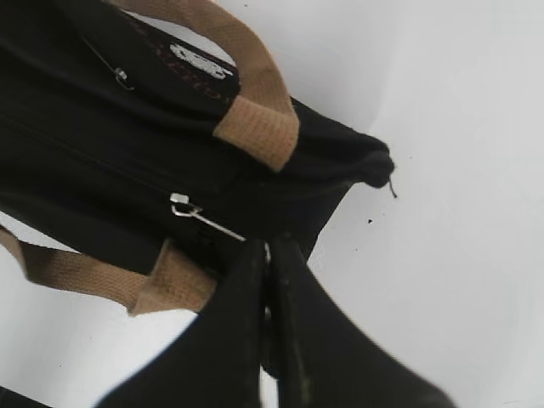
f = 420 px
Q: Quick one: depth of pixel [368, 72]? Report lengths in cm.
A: It's about 31 centimeters away.
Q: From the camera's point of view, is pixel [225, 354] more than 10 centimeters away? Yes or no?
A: no
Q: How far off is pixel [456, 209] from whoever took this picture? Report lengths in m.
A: 0.33 meters or so.
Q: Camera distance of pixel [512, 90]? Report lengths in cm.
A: The camera is 32 centimeters from pixel [512, 90].
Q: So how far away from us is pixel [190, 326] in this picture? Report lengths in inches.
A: I'd estimate 3 inches.
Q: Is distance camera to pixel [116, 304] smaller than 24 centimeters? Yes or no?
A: no
